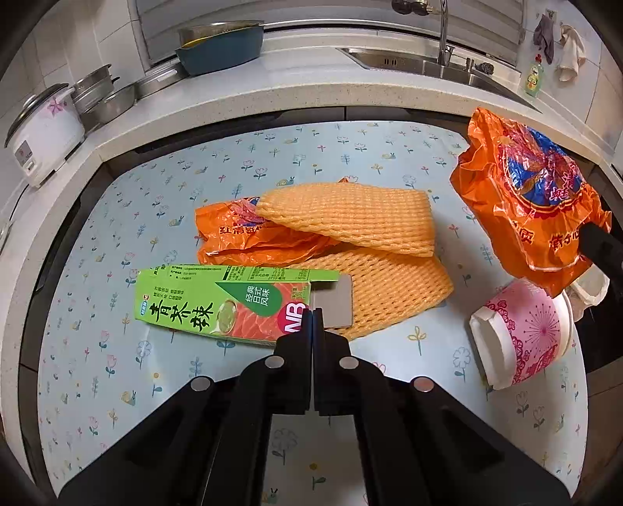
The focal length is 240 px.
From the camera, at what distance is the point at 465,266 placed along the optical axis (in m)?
0.183

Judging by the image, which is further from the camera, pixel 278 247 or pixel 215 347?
pixel 278 247

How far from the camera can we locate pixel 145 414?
0.126 metres

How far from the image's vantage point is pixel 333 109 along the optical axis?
0.345 metres

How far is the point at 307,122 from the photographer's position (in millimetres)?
360

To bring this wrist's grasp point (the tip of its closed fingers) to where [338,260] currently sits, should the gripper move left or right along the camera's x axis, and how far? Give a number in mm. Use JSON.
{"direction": "right", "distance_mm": 19}

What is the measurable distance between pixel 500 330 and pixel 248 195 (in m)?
0.267

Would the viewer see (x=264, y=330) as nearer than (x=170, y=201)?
Yes

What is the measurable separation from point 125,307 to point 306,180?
0.792 ft

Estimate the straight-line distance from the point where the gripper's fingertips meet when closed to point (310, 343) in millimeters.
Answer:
36

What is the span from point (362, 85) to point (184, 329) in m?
0.388

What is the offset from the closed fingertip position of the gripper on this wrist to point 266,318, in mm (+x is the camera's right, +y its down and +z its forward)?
(-28, 5, 11)

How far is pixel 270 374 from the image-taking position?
2.80 inches

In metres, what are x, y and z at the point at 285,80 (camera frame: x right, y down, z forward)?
(-0.044, -0.287, 0.323)

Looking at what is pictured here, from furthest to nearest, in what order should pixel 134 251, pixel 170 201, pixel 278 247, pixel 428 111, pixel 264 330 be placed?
pixel 428 111 > pixel 170 201 > pixel 134 251 > pixel 278 247 > pixel 264 330

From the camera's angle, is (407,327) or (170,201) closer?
(407,327)

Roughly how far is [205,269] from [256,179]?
0.144m

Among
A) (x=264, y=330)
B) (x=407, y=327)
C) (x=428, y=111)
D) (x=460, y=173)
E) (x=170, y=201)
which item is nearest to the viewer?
(x=460, y=173)

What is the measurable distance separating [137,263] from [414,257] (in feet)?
0.905

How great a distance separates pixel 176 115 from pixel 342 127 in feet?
0.913

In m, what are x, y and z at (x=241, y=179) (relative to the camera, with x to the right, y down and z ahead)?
(-0.086, -0.090, 0.275)

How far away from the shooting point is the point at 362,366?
0.075m

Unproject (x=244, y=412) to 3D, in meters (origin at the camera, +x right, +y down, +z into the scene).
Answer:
(-0.019, 0.044, 0.054)

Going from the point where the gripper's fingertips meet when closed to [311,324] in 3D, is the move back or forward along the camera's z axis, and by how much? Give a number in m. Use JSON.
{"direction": "back", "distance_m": 0.022}

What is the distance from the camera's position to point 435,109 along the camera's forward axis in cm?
32.4

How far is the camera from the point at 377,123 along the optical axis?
0.342m

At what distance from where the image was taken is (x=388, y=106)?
1.078 ft
